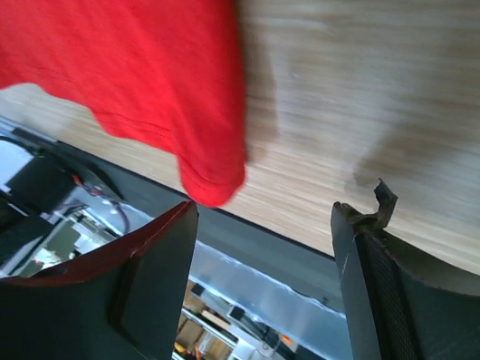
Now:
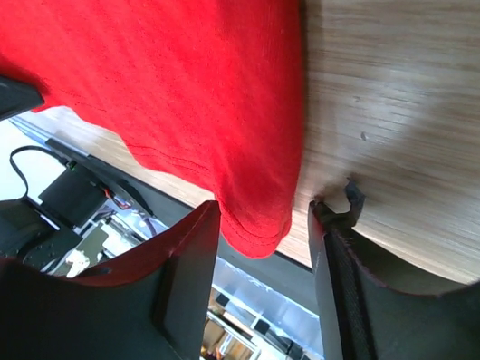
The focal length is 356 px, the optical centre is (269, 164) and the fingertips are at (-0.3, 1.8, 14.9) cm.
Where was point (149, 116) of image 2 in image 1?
[111, 79]
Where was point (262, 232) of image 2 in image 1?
[216, 179]
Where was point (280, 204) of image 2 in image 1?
[231, 147]
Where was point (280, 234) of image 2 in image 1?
[234, 182]
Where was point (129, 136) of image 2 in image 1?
[94, 102]
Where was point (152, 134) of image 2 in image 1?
[115, 98]
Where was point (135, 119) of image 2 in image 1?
[98, 83]
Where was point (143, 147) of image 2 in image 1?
[108, 113]
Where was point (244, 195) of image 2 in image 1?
[200, 145]
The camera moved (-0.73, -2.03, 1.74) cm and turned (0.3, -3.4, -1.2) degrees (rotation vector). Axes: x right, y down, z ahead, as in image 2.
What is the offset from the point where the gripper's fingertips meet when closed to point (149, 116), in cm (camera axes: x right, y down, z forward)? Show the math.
Match in image 1: (111, 79)
Lens distortion: small
Without the rotation = (111, 79) rotated by (-0.3, 3.4, 1.2) degrees = (138, 80)
Shift in y = 80 - 116 = -36 px
Pixels from centre = 80 - 164 = -84 px
Depth = (focal length * move down - pixels from centre * move ahead) / shift = (356 * (-2.03) - (-84) * 1.74) / (-36) = (-722.68 - (-146.16)) / (-36) = -576.52 / (-36) = 16.0 cm
Right of the camera = (x - centre x) * depth / focal length = (149 - 269) * 16.0 / 356 = -5.4 cm
Down from the camera = (y - centre y) * depth / focal length = (116 - 164) * 16.0 / 356 = -2.2 cm
From the fingertips = (right, down, depth) - fingertips = (-5.4, -2.2, 16.0) - (-0.3, 1.8, 14.9) = (-5.1, -4.0, 1.1) cm
Is that point where the fingertips would close? no
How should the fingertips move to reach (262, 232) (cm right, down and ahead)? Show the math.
Match in image 1: (216, 179)
Lens distortion: small
Without the rotation = (216, 179) rotated by (-0.3, 3.4, 1.2) degrees = (237, 180)
Shift in y = 180 - 232 = -52 px
Pixels from centre = 180 - 164 = 16 px
Depth = (focal length * move down - pixels from centre * move ahead) / shift = (356 * (-2.03) - 16 * 1.74) / (-52) = (-722.68 - 27.84) / (-52) = -750.52 / (-52) = 14.4 cm
Right of the camera = (x - centre x) * depth / focal length = (262 - 269) * 14.4 / 356 = -0.3 cm
Down from the camera = (y - centre y) * depth / focal length = (232 - 164) * 14.4 / 356 = 2.8 cm
From the fingertips = (right, down, depth) - fingertips = (-0.3, 2.8, 14.4) - (-0.3, 1.8, 14.9) = (0.0, 1.0, -0.5) cm
Is that point where the fingertips would close? yes
